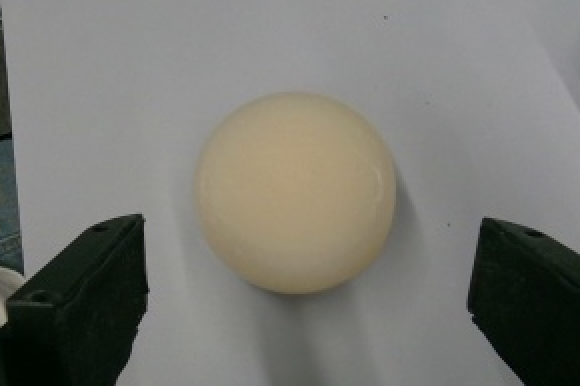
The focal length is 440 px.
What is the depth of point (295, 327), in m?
0.15
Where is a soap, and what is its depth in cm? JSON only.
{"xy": [295, 205], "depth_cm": 12.8}
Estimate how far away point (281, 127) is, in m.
0.14
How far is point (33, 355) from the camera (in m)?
0.06
